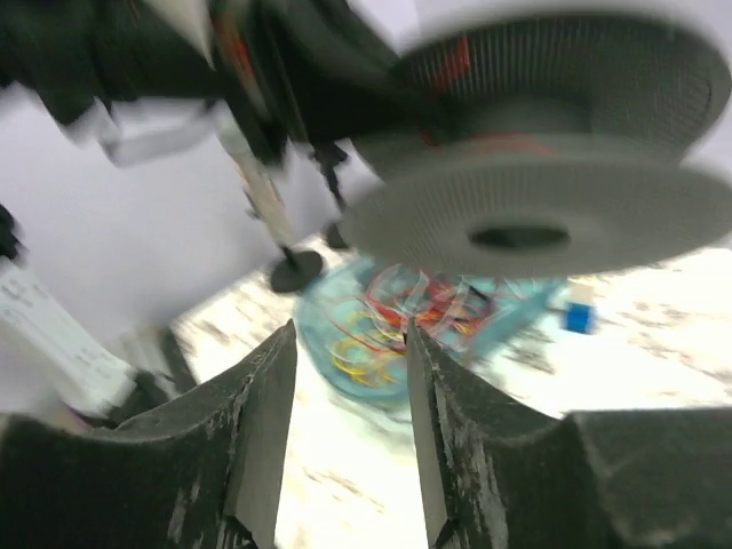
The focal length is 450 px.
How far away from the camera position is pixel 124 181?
72.3 centimetres

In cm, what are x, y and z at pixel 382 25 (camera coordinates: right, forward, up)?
(2.6, 85.7, 48.3)

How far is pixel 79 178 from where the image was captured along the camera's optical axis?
0.687m

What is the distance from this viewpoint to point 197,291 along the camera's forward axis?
87.9 centimetres

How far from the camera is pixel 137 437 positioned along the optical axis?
6.4 cm

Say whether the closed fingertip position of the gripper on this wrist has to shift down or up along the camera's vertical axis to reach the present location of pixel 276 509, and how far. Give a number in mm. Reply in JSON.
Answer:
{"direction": "down", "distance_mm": 44}

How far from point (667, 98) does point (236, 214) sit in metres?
0.757

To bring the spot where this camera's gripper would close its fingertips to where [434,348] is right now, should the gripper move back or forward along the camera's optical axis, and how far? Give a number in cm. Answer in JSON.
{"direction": "back", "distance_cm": 3.0}

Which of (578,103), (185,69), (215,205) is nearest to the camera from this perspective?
(185,69)

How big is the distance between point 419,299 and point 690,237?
19.84 inches

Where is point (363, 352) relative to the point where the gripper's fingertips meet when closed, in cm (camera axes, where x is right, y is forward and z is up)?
(-0.3, 50.8, -9.1)

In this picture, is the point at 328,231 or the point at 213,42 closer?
the point at 213,42

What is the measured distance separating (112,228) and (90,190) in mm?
70

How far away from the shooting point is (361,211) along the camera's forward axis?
218mm

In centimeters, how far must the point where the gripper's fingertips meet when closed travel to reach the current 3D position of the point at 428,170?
7.5

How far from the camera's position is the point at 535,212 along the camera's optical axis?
7.93 inches

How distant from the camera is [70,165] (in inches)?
26.52

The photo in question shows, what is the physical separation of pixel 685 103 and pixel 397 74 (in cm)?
14.1

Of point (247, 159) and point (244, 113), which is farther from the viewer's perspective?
point (247, 159)

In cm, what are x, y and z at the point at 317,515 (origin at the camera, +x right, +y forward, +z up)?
(-5.9, 51.1, -27.3)

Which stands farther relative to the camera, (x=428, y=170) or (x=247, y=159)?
(x=247, y=159)

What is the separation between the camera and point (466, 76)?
0.208 meters

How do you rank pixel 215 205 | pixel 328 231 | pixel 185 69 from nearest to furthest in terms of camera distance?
pixel 185 69 → pixel 215 205 → pixel 328 231

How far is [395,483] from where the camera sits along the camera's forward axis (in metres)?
0.513

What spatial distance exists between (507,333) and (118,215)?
2.117 feet

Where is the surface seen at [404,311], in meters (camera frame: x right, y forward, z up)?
(0.054, 0.695, -0.053)

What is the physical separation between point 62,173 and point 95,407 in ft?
1.246
